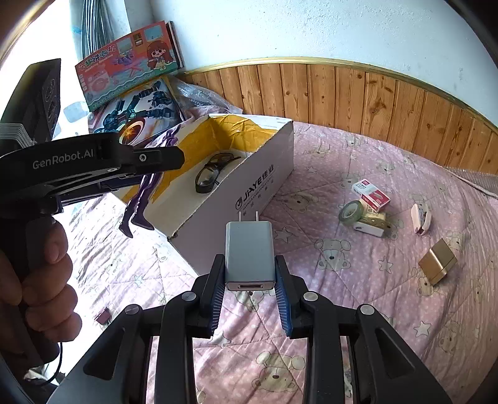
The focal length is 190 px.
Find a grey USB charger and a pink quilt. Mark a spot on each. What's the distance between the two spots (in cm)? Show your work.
Grey USB charger: at (249, 248), depth: about 11.4 cm
Pink quilt: at (342, 295), depth: about 21.8 cm
Difference across the image: about 15.5 cm
Depth difference = 21.8 - 11.4 = 10.4 cm
Straight-line distance = sqrt(difference across the image^2 + depth difference^2) = sqrt(15.5^2 + 10.4^2) = 18.7 cm
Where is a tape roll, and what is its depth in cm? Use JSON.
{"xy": [350, 211], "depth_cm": 28.5}
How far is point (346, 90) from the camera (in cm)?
42.5
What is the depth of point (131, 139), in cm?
62.9
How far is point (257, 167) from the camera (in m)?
0.269
